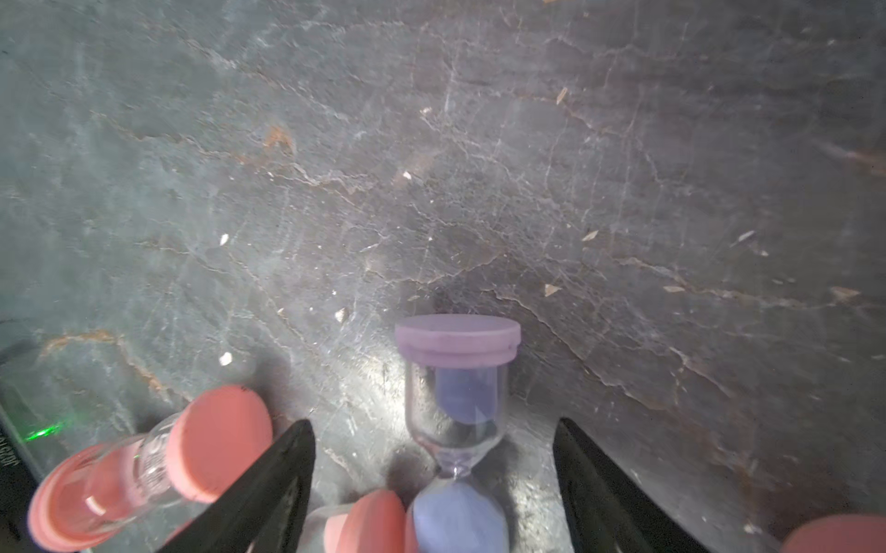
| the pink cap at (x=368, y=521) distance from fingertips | 4 cm |
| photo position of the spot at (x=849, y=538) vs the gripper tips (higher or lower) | lower |
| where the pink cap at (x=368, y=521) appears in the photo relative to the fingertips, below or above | below |
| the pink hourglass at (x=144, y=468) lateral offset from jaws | left 13 cm |
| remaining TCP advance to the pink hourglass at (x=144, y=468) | 2 cm |
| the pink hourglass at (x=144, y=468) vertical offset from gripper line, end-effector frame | down 5 cm |
